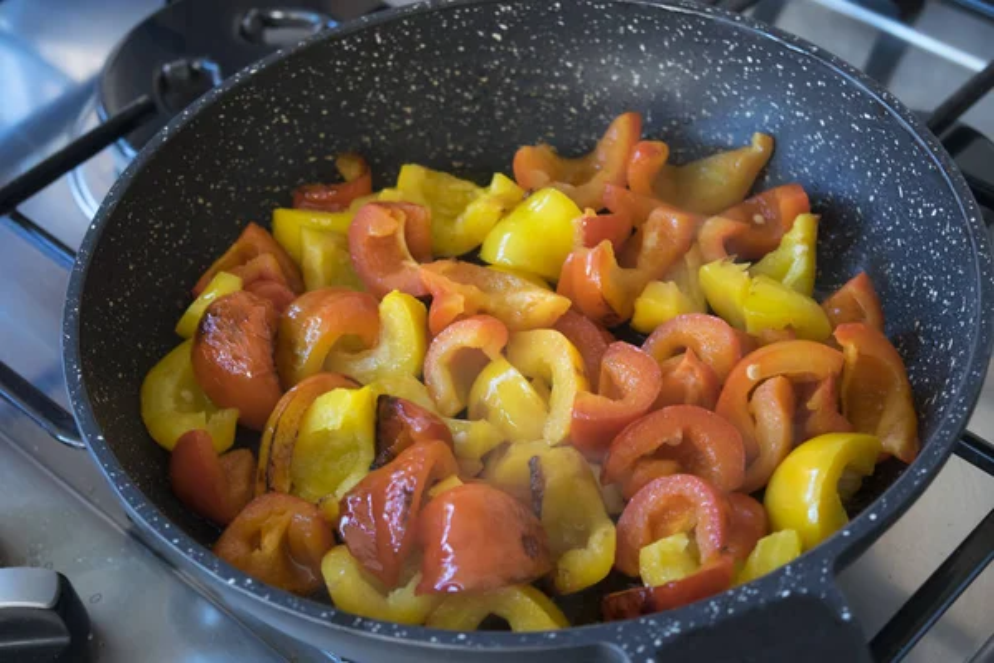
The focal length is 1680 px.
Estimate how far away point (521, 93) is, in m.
0.57
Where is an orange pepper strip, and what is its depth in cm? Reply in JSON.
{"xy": [877, 390], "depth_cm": 48.6}
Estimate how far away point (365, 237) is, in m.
0.52
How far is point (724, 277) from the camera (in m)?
0.51
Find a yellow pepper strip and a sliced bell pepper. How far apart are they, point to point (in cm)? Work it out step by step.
Yellow pepper strip: pixel (560, 508), depth ≈ 46.6 cm
Sliced bell pepper: pixel (487, 297), depth ≈ 51.4 cm
Offset across the image ≈ 6.3 cm
Depth offset = 51.4 - 46.6 = 4.8 cm
Distance = sqrt(offset across the image^2 + depth offset^2) = sqrt(6.3^2 + 4.8^2) = 7.9 cm
